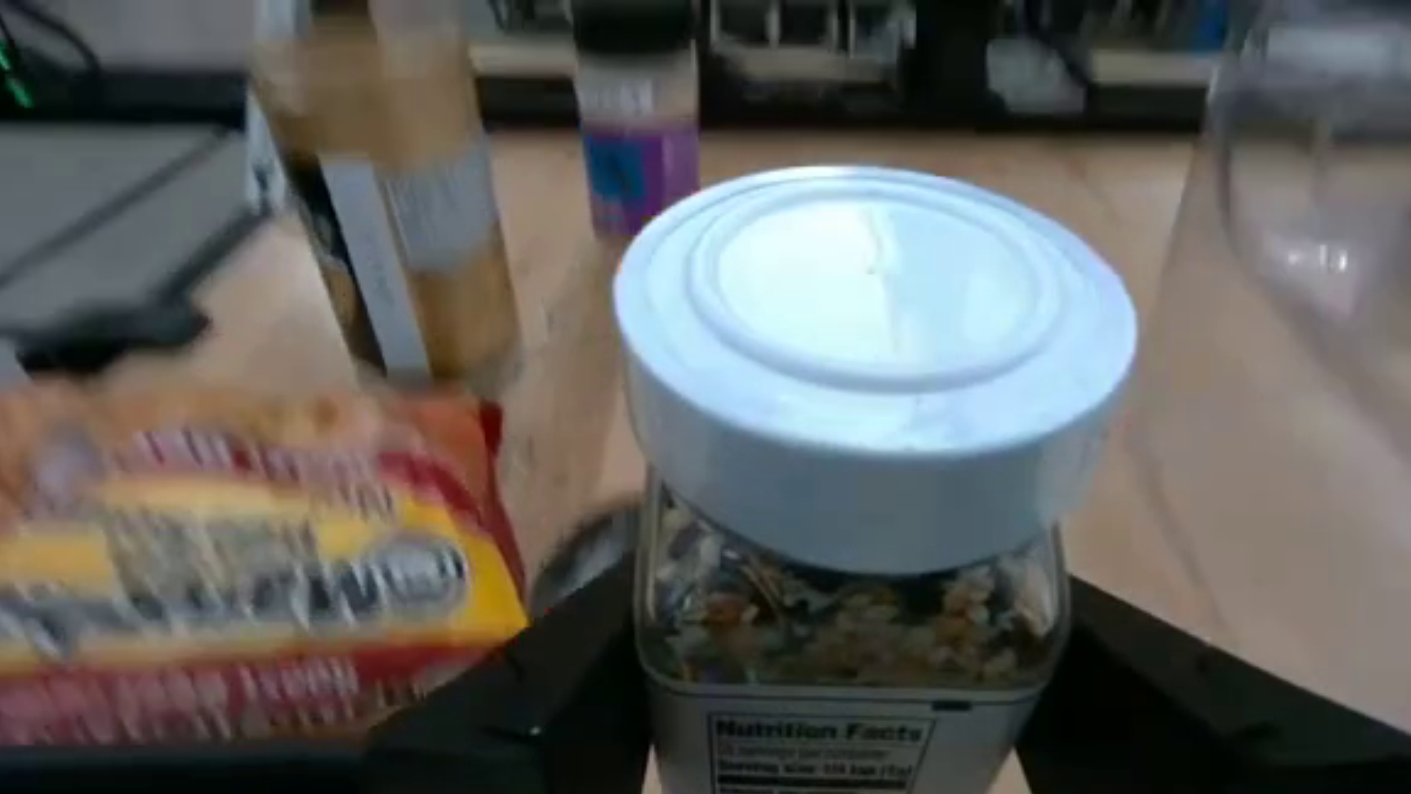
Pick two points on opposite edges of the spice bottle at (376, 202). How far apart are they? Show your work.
Actual span: about 5.4 cm
Edges: (304, 219), (491, 177)
Span in pixels = sqrt((491 - 304)^2 + (219 - 177)^2) = 192 px
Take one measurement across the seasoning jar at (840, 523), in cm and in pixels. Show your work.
Actual span: about 3.8 cm
Edges: (642, 525), (1059, 521)
Span in pixels = sqrt((1059 - 642)^2 + (525 - 521)^2) = 417 px
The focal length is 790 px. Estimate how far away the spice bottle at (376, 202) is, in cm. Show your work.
Depth = focal length * actual span / span in pixels = 790 * 5.4 / 192 = 22.2 cm
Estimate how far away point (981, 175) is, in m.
0.443
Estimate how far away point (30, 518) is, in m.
0.157
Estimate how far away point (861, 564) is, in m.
0.061
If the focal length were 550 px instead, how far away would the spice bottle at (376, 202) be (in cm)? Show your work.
Depth = focal length * actual span / span in pixels = 550 * 5.4 / 192 = 15.5 cm
